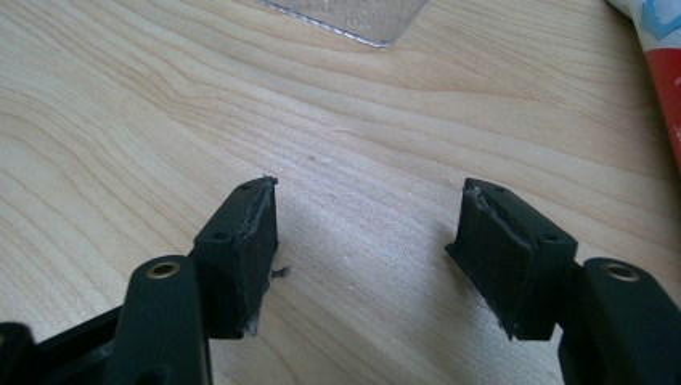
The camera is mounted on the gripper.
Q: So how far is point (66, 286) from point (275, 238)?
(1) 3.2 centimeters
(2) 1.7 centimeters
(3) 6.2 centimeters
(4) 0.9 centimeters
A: 3
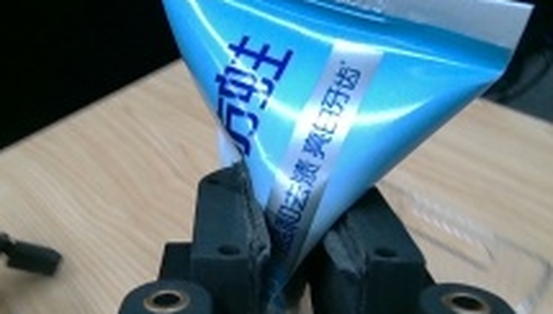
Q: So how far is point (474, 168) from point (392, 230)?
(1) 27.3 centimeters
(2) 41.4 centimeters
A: 2
